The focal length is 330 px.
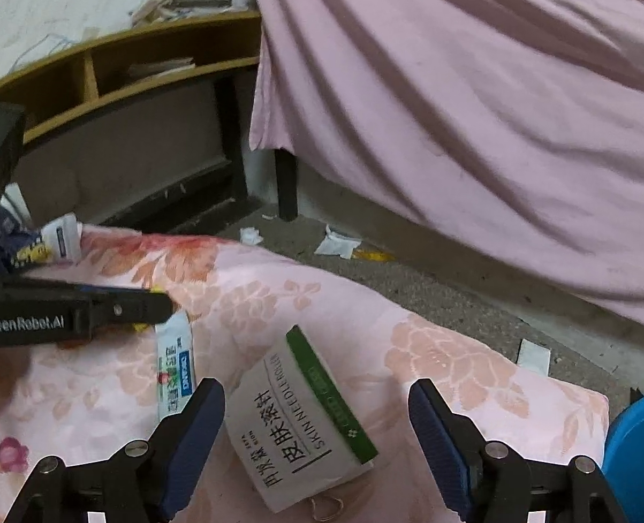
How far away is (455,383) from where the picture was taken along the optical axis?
0.442ft

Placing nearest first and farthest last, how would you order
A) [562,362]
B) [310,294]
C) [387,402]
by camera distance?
[387,402] < [310,294] < [562,362]

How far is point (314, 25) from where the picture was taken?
61.6 cm

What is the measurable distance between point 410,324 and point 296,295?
0.065 metres

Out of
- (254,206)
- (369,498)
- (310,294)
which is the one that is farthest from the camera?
(254,206)

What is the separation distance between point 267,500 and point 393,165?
689 millimetres

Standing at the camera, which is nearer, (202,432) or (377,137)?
(202,432)

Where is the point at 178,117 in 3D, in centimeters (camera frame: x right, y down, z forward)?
(-49.3, -51.8, 100.3)

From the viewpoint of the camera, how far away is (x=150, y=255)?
22.1cm

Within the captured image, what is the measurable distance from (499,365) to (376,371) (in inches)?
2.46

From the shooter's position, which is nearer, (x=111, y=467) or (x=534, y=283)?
(x=111, y=467)

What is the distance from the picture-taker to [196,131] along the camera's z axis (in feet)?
3.567

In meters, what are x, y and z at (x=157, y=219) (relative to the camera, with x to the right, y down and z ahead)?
(-0.571, -0.160, 1.049)

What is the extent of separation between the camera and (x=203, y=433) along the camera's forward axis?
81 millimetres

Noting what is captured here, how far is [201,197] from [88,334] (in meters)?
1.155

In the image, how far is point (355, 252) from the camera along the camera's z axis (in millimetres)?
1024

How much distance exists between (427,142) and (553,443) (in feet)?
2.087

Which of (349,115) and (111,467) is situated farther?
(349,115)

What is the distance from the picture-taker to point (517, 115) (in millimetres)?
505

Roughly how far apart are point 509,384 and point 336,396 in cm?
8.5

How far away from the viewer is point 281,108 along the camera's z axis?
0.830 metres

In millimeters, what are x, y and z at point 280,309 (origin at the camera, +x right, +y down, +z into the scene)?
(-23, 26, 179)

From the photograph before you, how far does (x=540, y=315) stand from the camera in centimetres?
73.7
